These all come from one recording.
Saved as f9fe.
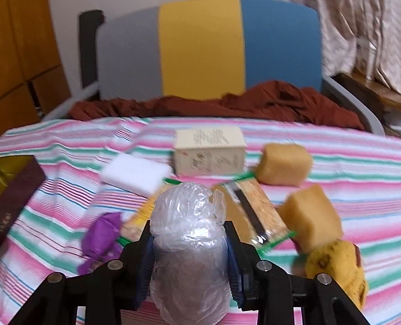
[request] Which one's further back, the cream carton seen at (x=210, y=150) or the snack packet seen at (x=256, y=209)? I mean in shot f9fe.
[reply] cream carton
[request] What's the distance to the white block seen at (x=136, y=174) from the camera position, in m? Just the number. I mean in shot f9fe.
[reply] 0.270
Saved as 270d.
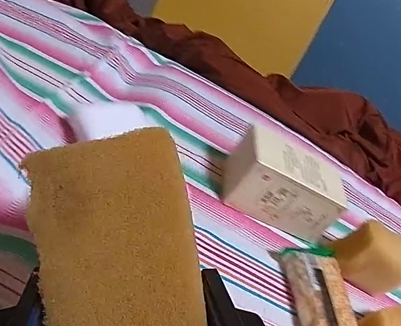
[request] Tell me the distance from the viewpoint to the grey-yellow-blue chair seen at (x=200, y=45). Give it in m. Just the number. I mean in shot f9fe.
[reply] 0.792
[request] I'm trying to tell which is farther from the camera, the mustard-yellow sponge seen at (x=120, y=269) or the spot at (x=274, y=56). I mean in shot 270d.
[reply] spot at (x=274, y=56)
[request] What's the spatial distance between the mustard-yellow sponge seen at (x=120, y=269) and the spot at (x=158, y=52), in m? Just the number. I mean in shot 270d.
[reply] 0.403
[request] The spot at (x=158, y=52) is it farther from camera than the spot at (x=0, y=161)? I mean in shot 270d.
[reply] Yes.
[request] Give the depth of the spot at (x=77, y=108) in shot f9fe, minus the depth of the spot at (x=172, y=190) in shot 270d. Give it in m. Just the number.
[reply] 0.450
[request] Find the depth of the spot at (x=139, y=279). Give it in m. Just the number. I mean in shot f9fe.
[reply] 0.067
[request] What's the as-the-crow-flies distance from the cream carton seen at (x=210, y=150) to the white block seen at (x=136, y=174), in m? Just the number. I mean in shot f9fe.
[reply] 0.103
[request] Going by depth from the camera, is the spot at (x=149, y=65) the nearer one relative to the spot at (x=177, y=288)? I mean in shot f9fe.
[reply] No.
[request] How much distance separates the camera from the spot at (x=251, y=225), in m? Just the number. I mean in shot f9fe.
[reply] 0.200
